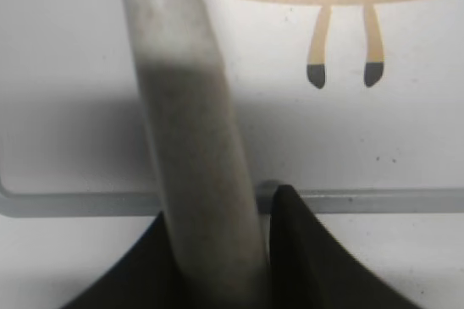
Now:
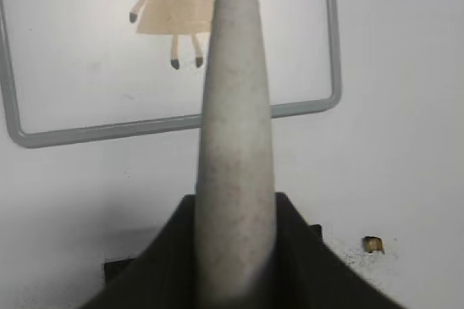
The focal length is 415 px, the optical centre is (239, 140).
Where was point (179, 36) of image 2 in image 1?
[335, 10]
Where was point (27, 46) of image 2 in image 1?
out of view
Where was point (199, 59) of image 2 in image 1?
[374, 68]
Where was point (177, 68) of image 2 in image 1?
[320, 85]
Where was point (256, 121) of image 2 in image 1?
moved
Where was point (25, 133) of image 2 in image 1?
[7, 192]
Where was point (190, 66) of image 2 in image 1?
[352, 82]
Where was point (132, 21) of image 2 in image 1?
out of view
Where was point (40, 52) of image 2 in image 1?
[25, 35]
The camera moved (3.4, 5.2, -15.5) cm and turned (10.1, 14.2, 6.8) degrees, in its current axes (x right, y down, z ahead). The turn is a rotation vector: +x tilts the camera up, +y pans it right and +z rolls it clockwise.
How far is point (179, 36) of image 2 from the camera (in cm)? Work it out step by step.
In image 1: (335, 10)
Lens distortion: small
Corrected for the turn = (335, 10) rotated by (-10.1, -14.2, -6.8) degrees = (218, 85)
Shift in y = 85 - 36 = 49 px
Pixels from centre = 85 - 140 = -55 px
Depth = (focal length × move down - pixels from centre × move ahead) / shift = (415 × 5.2 - (-55) × (-15.5)) / 49 = (2158 - 852.5) / 49 = 1305.5 / 49 = 26.6 cm
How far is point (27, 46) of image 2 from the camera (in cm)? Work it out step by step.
In image 1: out of view, so can't triangulate
Estimated depth ≈ 25.4 cm
